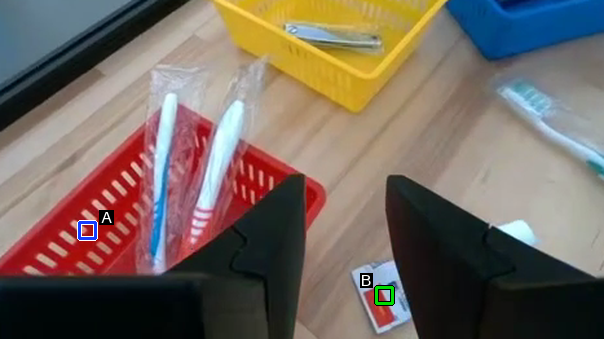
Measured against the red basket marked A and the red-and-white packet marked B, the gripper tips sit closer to the red-and-white packet.
